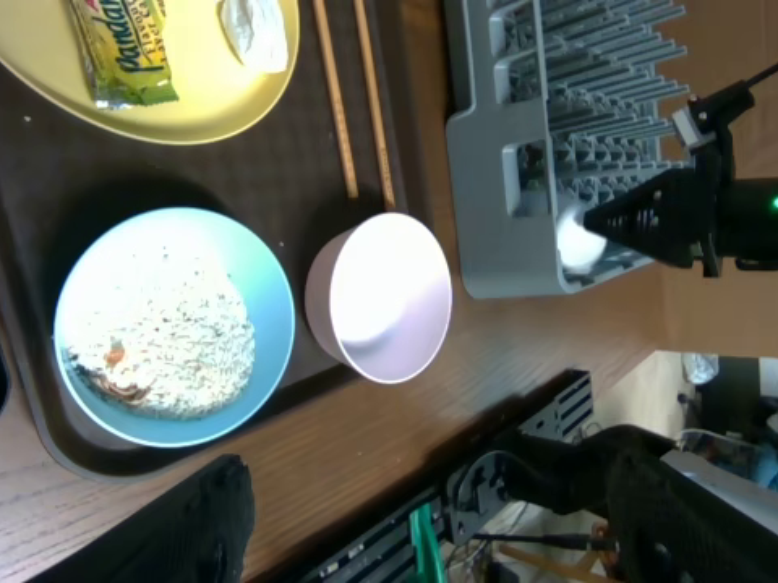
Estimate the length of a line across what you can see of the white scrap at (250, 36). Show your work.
Physical size: about 3.4 cm
Edges: (227, 36), (284, 36)
Size in pixels = 284 - 227 = 57 px
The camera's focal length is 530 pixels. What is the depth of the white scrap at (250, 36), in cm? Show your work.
Distance from the camera = focal length * physical size / size in pixels = 530 * 3.4 / 57 = 31.6 cm
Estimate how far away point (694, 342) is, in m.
0.916
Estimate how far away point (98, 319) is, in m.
0.267
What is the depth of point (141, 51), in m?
0.278
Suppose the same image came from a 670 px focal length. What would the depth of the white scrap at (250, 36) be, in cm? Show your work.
Distance from the camera = focal length * physical size / size in pixels = 670 * 3.4 / 57 = 40.0 cm
